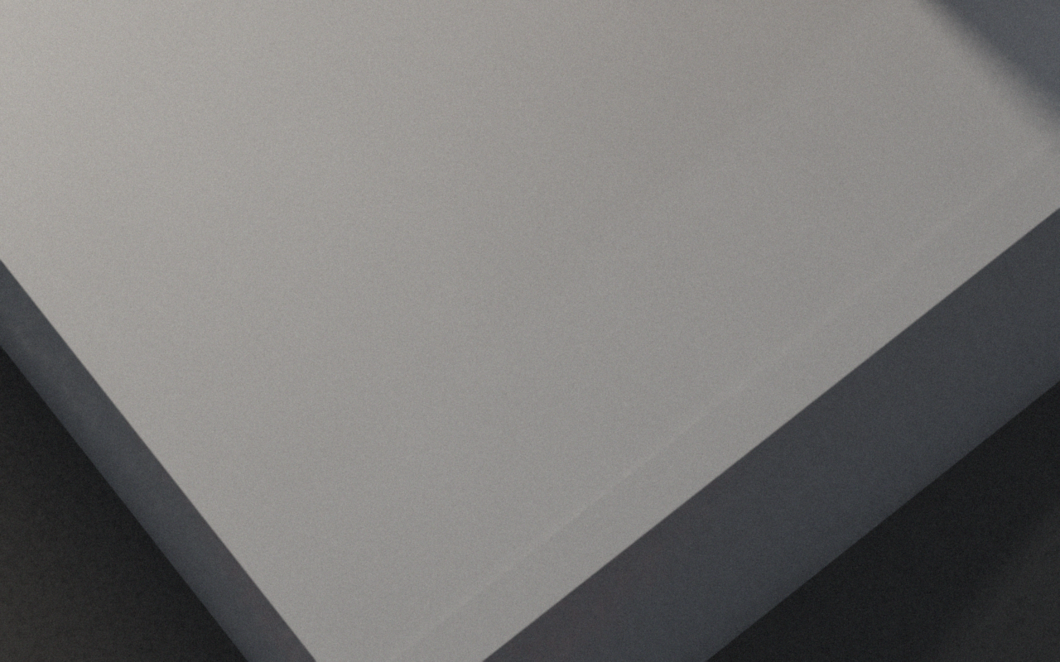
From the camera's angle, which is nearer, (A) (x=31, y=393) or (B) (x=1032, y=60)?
(B) (x=1032, y=60)

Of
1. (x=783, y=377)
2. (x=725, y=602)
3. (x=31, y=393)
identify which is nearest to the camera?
(x=783, y=377)

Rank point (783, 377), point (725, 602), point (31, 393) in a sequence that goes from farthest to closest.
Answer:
1. point (31, 393)
2. point (725, 602)
3. point (783, 377)

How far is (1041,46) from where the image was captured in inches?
25.47

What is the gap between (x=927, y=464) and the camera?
2.920 ft

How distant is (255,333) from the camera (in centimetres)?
63.8

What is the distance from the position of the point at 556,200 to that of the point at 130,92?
6.7 centimetres

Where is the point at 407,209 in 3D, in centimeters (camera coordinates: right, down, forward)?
(-1.9, -1.8, 64.1)

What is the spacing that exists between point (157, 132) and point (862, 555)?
1.090 feet

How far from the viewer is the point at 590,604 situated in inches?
26.13

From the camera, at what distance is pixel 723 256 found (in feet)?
2.100

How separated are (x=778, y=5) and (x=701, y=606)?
189 millimetres

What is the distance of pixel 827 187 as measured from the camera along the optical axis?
0.642 meters

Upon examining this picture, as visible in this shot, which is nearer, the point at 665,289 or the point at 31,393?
the point at 665,289

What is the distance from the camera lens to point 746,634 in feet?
3.067

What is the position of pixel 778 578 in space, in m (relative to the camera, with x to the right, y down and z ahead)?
(0.052, 0.052, 0.876)

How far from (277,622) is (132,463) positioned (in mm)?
88

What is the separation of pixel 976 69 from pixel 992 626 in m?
0.310

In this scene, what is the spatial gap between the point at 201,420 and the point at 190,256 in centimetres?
2.5

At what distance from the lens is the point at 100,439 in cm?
79.5

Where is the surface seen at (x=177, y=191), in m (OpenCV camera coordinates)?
(-0.054, -0.021, 0.642)

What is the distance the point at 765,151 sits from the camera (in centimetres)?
64.3

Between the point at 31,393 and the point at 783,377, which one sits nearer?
the point at 783,377
